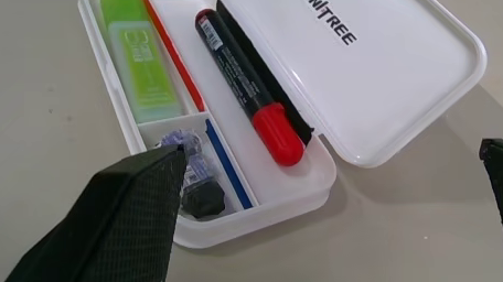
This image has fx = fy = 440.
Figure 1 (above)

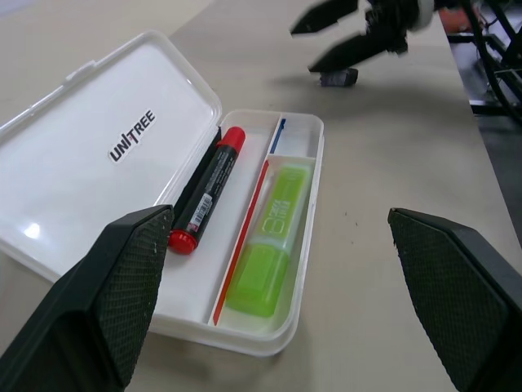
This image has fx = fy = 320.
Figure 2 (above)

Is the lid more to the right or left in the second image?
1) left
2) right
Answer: 1
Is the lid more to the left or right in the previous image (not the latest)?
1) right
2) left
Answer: 1
